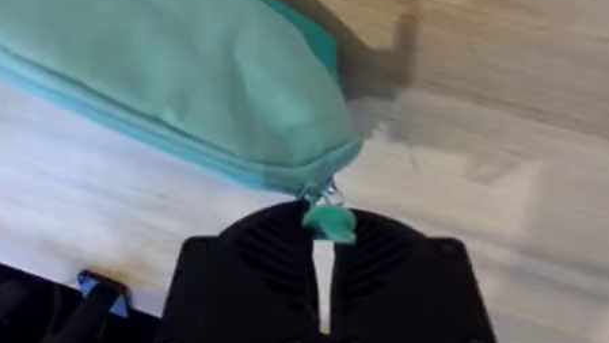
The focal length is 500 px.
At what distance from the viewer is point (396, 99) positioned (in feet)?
0.801

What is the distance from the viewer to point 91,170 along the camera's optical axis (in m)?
0.355

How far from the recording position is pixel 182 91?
191mm

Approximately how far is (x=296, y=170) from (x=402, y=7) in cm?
8.6

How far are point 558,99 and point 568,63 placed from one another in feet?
0.060

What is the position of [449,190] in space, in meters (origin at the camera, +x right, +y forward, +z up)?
(0.080, 0.271, -0.010)

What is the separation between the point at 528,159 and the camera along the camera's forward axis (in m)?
0.244

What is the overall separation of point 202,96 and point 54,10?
0.208 feet

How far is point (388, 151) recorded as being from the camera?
26.6cm

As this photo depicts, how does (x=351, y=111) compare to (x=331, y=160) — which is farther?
(x=351, y=111)

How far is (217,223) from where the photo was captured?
35.2 cm

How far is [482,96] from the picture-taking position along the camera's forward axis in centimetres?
22.9

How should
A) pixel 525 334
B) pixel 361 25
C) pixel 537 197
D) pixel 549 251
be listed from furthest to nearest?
pixel 525 334
pixel 549 251
pixel 537 197
pixel 361 25

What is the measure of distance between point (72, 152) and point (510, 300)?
0.310m

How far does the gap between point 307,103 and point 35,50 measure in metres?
0.102

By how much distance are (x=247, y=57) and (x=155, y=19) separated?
0.038m

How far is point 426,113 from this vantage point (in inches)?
9.59

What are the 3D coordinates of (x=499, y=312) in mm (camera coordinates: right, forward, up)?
(130, 325, -94)

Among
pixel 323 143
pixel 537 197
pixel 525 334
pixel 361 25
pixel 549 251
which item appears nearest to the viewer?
pixel 323 143

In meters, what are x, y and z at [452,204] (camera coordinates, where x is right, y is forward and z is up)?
(0.083, 0.277, -0.018)

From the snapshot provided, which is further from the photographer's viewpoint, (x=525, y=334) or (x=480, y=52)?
(x=525, y=334)

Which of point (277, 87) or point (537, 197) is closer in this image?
point (277, 87)

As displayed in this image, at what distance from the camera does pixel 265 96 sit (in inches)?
7.77
